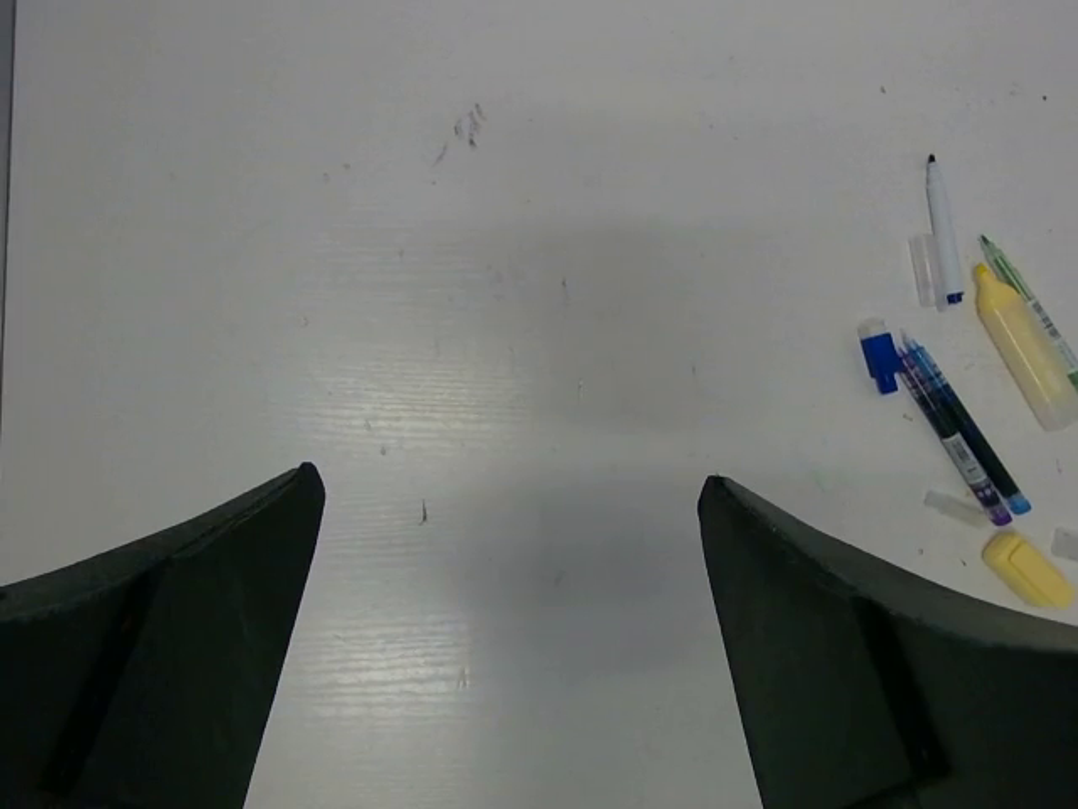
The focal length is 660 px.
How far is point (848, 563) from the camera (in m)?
0.093
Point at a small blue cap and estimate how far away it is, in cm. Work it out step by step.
Pixel: (878, 346)
Opposite edges: (869, 319), (893, 391)
Size in pixels = √((893 - 869)² + (391 - 319)²) = 76 px
Actual size ≈ 4.3 cm
Distance from the camera = focal length · actual size / size in pixels = 660 · 4.3 / 76 = 37.3 cm
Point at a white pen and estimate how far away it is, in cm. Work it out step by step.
Pixel: (937, 192)
Opposite edges: (930, 155), (956, 301)
Size in pixels = √((956 - 930)² + (301 - 155)²) = 148 px
Actual size ≈ 8.8 cm
Distance from the camera = focal length · actual size / size in pixels = 660 · 8.8 / 148 = 39.2 cm
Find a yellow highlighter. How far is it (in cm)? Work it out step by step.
Pixel: (1038, 582)
Opposite edges: (993, 538), (1062, 607)
Size in pixels = √((1062 - 993)² + (607 - 538)²) = 98 px
Actual size ≈ 5.1 cm
Distance from the camera = focal length · actual size / size in pixels = 660 · 5.1 / 98 = 34.3 cm
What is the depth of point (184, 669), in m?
0.093
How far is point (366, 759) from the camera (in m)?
0.342
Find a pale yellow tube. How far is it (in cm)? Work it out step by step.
Pixel: (1035, 363)
Opposite edges: (979, 265), (1068, 423)
Size in pixels = √((1068 - 979)² + (423 - 265)²) = 181 px
Actual size ≈ 10.5 cm
Distance from the camera = focal length · actual size / size in pixels = 660 · 10.5 / 181 = 38.3 cm
